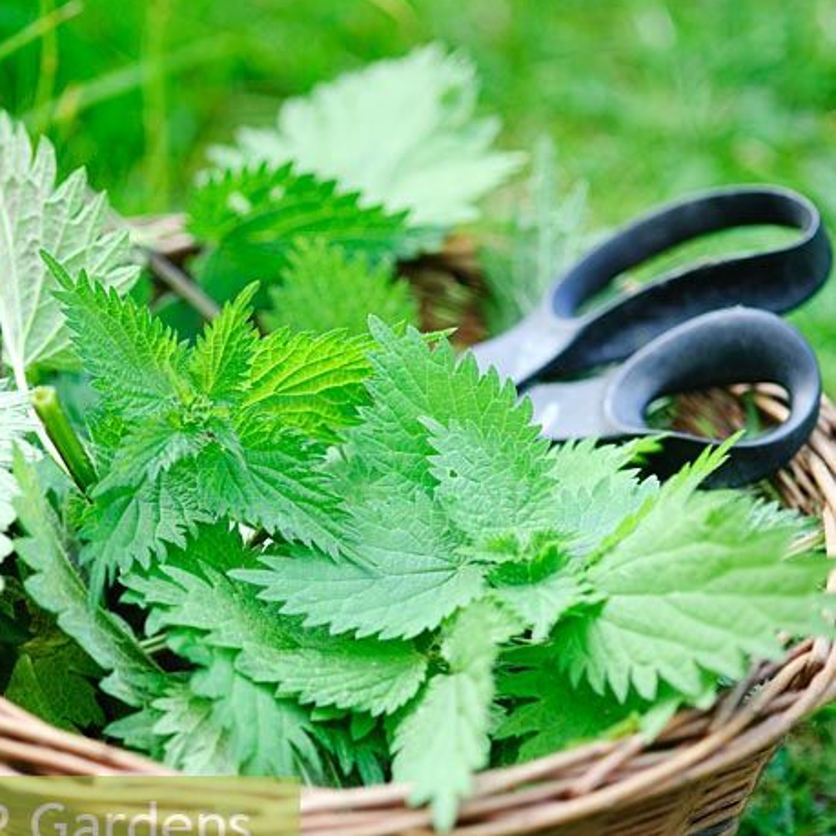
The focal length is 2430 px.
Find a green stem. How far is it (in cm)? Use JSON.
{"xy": [64, 436], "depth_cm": 61.9}
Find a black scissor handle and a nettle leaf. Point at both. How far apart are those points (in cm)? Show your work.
Black scissor handle: pixel (685, 285), depth: about 70.1 cm
Nettle leaf: pixel (392, 135), depth: about 77.8 cm
Gap across the image: about 10.0 cm
Depth gap = 77.8 - 70.1 = 7.7 cm
Distance = sqrt(gap across the image^2 + depth gap^2) = sqrt(10.0^2 + 7.7^2) = 12.6 cm
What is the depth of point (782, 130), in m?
0.984
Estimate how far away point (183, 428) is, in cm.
60.7
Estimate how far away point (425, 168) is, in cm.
77.3
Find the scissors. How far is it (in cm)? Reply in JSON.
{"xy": [676, 330], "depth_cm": 67.3}
